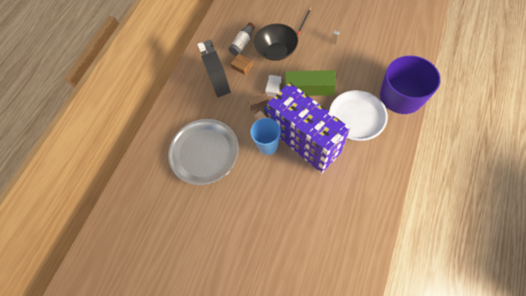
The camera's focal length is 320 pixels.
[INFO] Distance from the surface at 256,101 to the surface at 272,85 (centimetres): 8 centimetres
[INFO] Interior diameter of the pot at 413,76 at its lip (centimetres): 15 centimetres
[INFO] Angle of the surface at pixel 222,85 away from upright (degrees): 0°
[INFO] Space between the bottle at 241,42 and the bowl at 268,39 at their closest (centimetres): 4 centimetres
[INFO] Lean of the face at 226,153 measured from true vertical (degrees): 88°
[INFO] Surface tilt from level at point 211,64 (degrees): 0°
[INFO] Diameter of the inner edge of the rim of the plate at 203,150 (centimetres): 22 centimetres
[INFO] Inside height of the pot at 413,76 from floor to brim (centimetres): 10 centimetres
